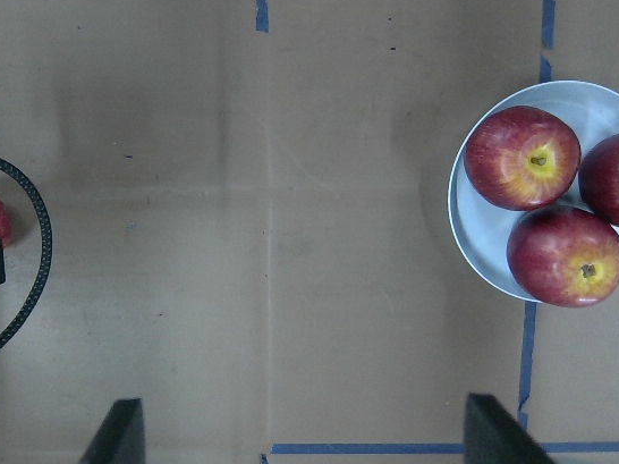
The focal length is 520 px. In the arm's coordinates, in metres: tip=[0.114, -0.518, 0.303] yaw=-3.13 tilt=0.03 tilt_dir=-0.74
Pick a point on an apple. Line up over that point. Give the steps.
Apple: pixel (523, 153)
Going straight down, the gripper lands at: (283, 259)
Gap right in the picture ≈ 0.173 m
Gap up in the picture ≈ 0.086 m
Picture right, in the arm's axes = (cos(yaw), sin(yaw)) = (cos(-3.13), sin(-3.13)) = (-1.000, -0.012)
Picture up, in the arm's axes = (-sin(yaw), cos(yaw)) = (0.012, -1.000)
Move = gap right × picture right + gap up × picture up = 0.173 × (-1.000, -0.012) + 0.086 × (0.012, -1.000) = (-0.172, -0.088) m
Goal = tip + move = (0.114, -0.518) + (-0.172, -0.088) = (-0.058, -0.606) m
Distance to move = √((-0.172)² + (-0.088)²) = 0.193 m
Lined up to begin with (within 0.02 m)? 0.193 ≥ 0.02, so no
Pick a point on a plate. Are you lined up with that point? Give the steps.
Plate: pixel (588, 106)
Going straight down, the gripper lands at: (283, 259)
Gap right in the picture ≈ 0.255 m
Gap up in the picture ≈ 0.126 m
Picture right, in the arm's axes = (cos(yaw), sin(yaw)) = (cos(-3.13), sin(-3.13)) = (-1.000, -0.012)
Picture up, in the arm's axes = (-sin(yaw), cos(yaw)) = (0.012, -1.000)
Move = gap right × picture right + gap up × picture up = 0.255 × (-1.000, -0.012) + 0.126 × (0.012, -1.000) = (-0.253, -0.129) m
Goal = tip + move = (0.114, -0.518) + (-0.253, -0.129) = (-0.139, -0.647) m
Distance to move = √((-0.253)² + (-0.129)²) = 0.284 m
Lined up (within 0.02 m)? 0.284 ≥ 0.02, so no
